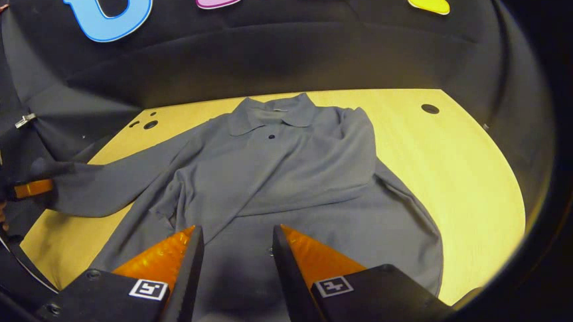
What's the z-distance of the grey shirt at (286, 172) from the camera? Answer in a sentence.
The grey shirt at (286, 172) appears at a camera distance of 365 millimetres.

Distance of pixel (126, 218) from the lens? Answer in a sentence.
In this image, the depth of pixel (126, 218) is roughly 279 millimetres.

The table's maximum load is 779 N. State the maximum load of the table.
779 N

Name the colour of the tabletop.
Pale yellow

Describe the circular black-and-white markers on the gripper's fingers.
The markers are square, not circular

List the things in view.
Grey shirt, yellow table, black and orange gripper fingers, square markers, dark backdrop, colourful shapes

